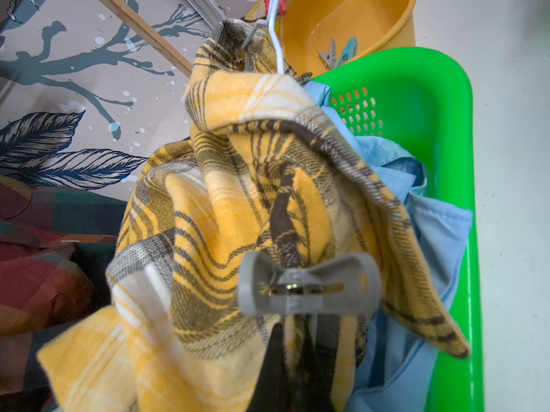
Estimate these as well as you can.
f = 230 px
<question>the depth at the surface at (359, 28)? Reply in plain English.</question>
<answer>Roughly 34.6 centimeters from the viewpoint.</answer>
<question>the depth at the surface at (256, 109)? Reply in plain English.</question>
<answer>Roughly 10.1 centimeters from the viewpoint.</answer>
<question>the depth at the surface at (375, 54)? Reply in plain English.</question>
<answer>Roughly 18.2 centimeters from the viewpoint.</answer>
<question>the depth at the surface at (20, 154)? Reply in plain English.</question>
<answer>Roughly 48.7 centimeters from the viewpoint.</answer>
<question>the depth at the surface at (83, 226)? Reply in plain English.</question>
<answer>Roughly 34.8 centimeters from the viewpoint.</answer>
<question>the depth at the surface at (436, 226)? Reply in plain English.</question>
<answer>Roughly 10.1 centimeters from the viewpoint.</answer>
